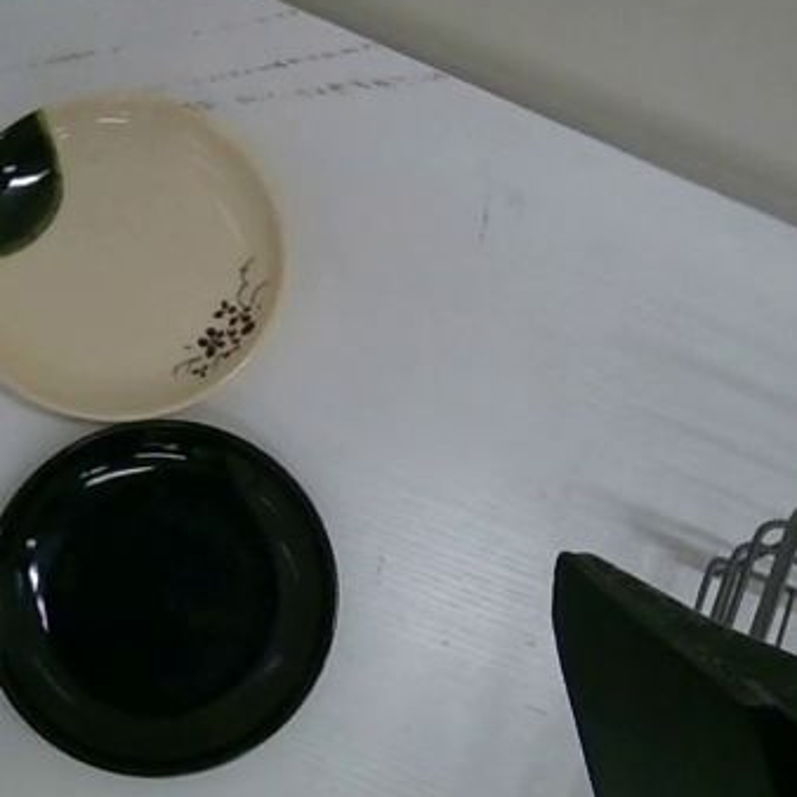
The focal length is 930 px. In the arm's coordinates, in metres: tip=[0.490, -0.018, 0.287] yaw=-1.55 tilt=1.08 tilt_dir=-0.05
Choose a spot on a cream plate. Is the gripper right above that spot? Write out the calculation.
Cream plate: at (116, 253)
Where the gripper would land: (219, 617)
Gap right in the image: about -0.049 m
Gap up in the image: about 0.165 m
Image right, in the arm's axes = (cos(yaw), sin(yaw)) = (cos(-1.55), sin(-1.55)) = (0.021, -1.000)
Image up, in the arm's axes = (-sin(yaw), cos(yaw)) = (1.000, 0.021)
Move = gap right * image right + gap up * image up = -0.049 * (0.021, -1.000) + 0.165 * (1.000, 0.021) = (0.164, 0.052) m
Goal = tip + move = (0.490, -0.018) + (0.164, 0.052) = (0.654, 0.034) m
Distance to move = sqrt(0.164^2 + 0.052^2) = 0.172 m
Lined up (within 0.02 m)? 0.172 >= 0.02, so no
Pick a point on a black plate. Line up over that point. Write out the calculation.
Black plate: at (163, 593)
Where the gripper would land: (219, 617)
Gap right in the image: about -0.025 m
Gap up in the image: about 0.011 m
Image right, in the arm's axes = (cos(yaw), sin(yaw)) = (cos(-1.55), sin(-1.55)) = (0.021, -1.000)
Image up, in the arm's axes = (-sin(yaw), cos(yaw)) = (1.000, 0.021)
Move = gap right * image right + gap up * image up = -0.025 * (0.021, -1.000) + 0.011 * (1.000, 0.021) = (0.010, 0.025) m
Goal = tip + move = (0.490, -0.018) + (0.010, 0.025) = (0.500, 0.007) m
Distance to move = sqrt(0.010^2 + 0.025^2) = 0.027 m
Lined up to begin with (within 0.02 m)? 0.027 >= 0.02, so no
